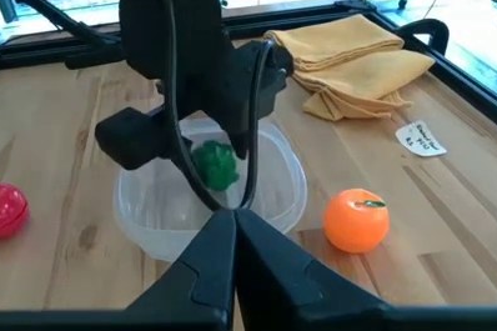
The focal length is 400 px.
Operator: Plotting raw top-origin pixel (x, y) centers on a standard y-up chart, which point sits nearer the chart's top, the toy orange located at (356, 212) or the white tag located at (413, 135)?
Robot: The toy orange.
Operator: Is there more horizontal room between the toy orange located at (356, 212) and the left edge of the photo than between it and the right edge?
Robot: Yes.
